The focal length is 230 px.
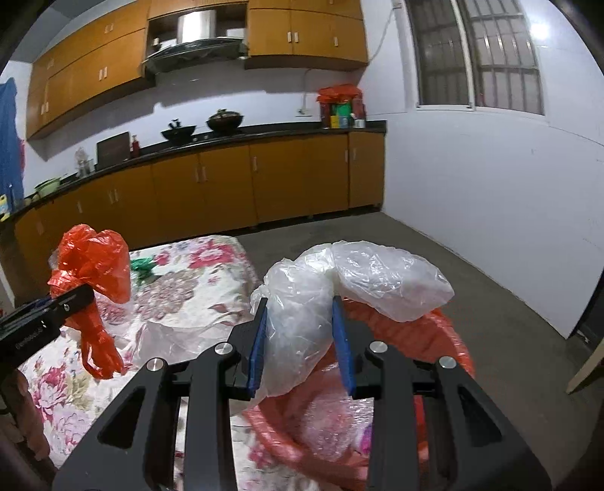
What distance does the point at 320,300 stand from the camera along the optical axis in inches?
4.45

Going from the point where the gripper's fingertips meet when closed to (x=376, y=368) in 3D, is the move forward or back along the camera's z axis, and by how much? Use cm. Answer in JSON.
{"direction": "back", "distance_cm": 6.1}

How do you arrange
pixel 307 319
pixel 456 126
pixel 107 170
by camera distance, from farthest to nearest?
pixel 107 170 → pixel 456 126 → pixel 307 319

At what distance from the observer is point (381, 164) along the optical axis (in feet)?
6.237

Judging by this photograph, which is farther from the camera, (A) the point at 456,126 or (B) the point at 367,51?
(B) the point at 367,51

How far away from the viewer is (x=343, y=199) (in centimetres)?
194.7

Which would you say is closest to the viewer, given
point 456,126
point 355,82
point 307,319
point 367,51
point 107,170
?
point 307,319

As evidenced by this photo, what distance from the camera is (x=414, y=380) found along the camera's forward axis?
2.38 inches

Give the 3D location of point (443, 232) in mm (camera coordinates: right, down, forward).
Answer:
(995, -92, 1414)

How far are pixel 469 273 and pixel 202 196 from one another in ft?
6.162

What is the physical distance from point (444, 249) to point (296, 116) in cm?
177.6

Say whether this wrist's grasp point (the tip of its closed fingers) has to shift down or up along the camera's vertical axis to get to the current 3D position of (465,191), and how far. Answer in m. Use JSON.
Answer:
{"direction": "up", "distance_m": 0.369}

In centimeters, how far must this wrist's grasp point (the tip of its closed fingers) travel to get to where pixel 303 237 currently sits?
158.4

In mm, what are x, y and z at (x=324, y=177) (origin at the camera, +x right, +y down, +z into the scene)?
(182, -541, 1810)

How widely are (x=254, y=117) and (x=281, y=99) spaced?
31.6 centimetres

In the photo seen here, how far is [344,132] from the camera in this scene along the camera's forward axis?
5.585ft

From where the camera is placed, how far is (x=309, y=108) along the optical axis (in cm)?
203.2

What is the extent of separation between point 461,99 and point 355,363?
1.849m

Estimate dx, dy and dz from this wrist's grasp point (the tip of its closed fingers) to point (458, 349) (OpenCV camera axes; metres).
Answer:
(0.196, 0.095, 0.093)

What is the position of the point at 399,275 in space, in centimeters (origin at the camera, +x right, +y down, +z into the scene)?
(5.2, 1.6, 11.4)

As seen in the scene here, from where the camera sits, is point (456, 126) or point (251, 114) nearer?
point (456, 126)

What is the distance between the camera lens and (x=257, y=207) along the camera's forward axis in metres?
1.752

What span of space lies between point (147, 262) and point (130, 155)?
6.495 feet

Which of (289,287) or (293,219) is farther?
(293,219)

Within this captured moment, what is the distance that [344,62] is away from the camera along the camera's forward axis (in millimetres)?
1666

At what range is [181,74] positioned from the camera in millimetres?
1517

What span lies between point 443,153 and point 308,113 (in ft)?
4.514
